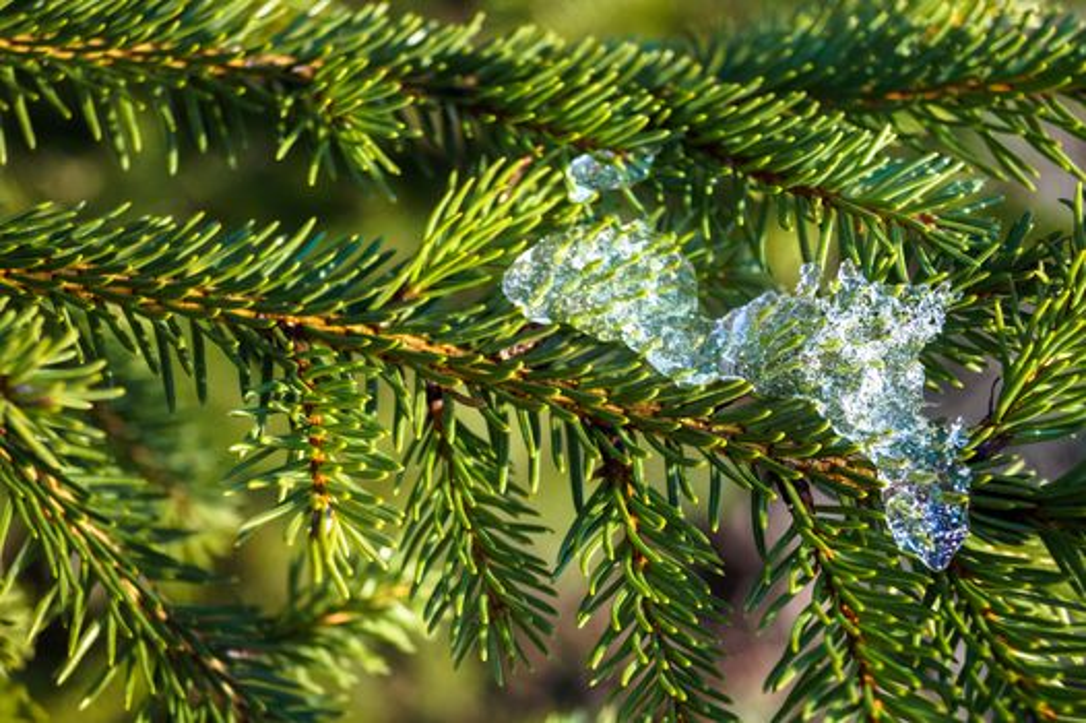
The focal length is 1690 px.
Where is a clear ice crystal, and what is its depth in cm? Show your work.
Pixel: (777, 354)
Opposite edges: (541, 242), (967, 469)
Span in pixels = √((967 − 541)² + (469 − 242)²) = 483 px
Physical span ≈ 10.3 cm
Depth = focal length × physical span ÷ span in pixels = 1690 × 10.3 ÷ 483 = 36.0 cm
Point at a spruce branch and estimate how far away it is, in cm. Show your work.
Pixel: (473, 542)
Opposite edges: (430, 383), (504, 678)
Span in pixels = √((504 − 430)² + (678 − 383)²) = 304 px
Physical span ≈ 6.4 cm
Depth = focal length × physical span ÷ span in pixels = 1690 × 6.4 ÷ 304 = 35.6 cm
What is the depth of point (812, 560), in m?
0.343
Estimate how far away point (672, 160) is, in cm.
41.3
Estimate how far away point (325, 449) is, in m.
0.344
